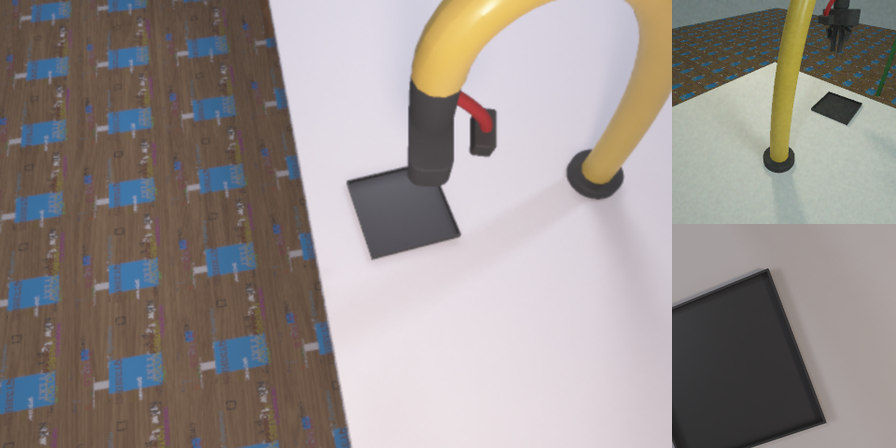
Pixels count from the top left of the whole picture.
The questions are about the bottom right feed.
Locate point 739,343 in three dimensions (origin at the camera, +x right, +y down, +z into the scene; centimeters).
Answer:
(-4.2, 0.8, 30.0)

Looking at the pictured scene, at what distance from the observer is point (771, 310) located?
0.30m

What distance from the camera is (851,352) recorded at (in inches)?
11.86

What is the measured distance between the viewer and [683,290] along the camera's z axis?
0.988 ft

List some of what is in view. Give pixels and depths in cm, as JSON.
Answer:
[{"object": "tray", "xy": [727, 370], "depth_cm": 30.3}]

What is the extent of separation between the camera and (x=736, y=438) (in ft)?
1.01

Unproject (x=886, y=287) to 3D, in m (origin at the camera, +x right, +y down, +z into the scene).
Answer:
(0.092, -0.043, 0.296)

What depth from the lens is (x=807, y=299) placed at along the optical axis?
29.9 cm

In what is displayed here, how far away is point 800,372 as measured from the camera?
301 millimetres

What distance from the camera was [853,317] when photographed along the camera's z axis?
0.30m

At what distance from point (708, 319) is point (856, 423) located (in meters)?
0.17

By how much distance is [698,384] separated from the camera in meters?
0.30
